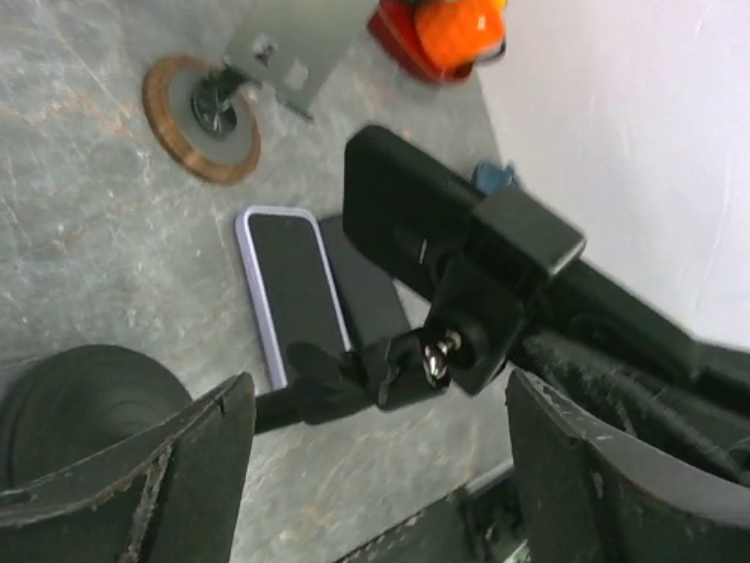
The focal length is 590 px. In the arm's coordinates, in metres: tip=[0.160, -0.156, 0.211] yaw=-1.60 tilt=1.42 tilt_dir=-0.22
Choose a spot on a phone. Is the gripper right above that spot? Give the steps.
Phone: pixel (296, 305)
Going straight down, the gripper lands at: (26, 477)
Error right in the image: about 0.145 m
Error up in the image: about 0.139 m
Image right, in the arm's axes = (cos(yaw), sin(yaw)) = (cos(-1.60), sin(-1.60)) = (-0.029, -1.000)
Image up, in the arm's axes = (-sin(yaw), cos(yaw)) = (1.000, -0.029)
Move = error right * image right + error up * image up = 0.145 * (-0.029, -1.000) + 0.139 * (1.000, -0.029) = (0.135, -0.149) m
New position = tip + move = (0.160, -0.156) + (0.135, -0.149) = (0.295, -0.305) m
Distance to move = sqrt(0.135^2 + (-0.149)^2) = 0.201 m
Lined up (within 0.02 m)? 0.201 >= 0.02, so no
